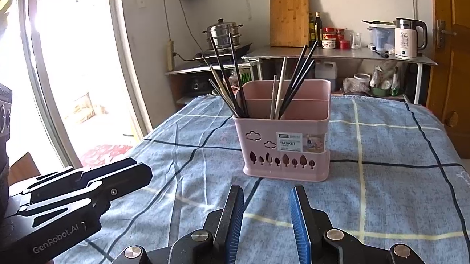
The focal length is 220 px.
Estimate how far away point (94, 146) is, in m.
2.142
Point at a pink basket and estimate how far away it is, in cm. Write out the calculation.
Location: (287, 147)
Edges: (236, 129), (327, 130)
Apparent span = √((327 - 236)² + (130 - 129)²) = 91 px
Physical span ≈ 14.1 cm
Depth = focal length · physical span / apparent span = 220 · 14.1 / 91 = 34.1 cm
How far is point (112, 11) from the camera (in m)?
1.068
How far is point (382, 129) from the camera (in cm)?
46.4
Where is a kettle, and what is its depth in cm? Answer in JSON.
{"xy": [406, 34], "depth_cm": 97.2}
